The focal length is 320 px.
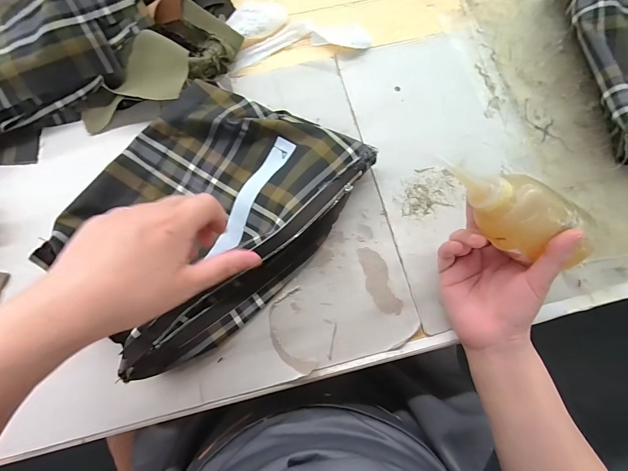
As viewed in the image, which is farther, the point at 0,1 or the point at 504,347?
the point at 0,1

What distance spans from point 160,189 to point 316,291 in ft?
0.672

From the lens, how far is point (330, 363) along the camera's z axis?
31.8 cm

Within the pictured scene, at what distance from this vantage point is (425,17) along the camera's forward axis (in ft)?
1.432

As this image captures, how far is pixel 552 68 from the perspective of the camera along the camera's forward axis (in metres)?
0.407

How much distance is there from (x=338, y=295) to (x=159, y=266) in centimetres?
18.6

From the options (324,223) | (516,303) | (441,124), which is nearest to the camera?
(516,303)

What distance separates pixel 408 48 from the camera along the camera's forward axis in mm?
420

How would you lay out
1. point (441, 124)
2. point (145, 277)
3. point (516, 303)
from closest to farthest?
1. point (145, 277)
2. point (516, 303)
3. point (441, 124)

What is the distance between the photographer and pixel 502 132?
38.7 cm

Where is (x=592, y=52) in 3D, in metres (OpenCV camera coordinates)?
(0.323, -0.212, 0.368)

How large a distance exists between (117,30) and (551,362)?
6.935 ft

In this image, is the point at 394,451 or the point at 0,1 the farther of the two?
the point at 0,1

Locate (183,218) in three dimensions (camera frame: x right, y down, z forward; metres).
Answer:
(-0.094, -0.012, 0.227)

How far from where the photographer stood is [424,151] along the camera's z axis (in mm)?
384

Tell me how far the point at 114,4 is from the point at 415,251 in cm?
43.2

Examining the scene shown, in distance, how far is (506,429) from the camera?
11.40 inches

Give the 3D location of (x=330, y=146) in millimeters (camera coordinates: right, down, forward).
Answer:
(17, -93, 332)

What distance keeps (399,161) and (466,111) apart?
0.113 m

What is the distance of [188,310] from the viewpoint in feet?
1.026

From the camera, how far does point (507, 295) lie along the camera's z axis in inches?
11.30

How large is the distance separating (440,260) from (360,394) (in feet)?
0.742

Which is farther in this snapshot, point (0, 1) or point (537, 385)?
point (0, 1)
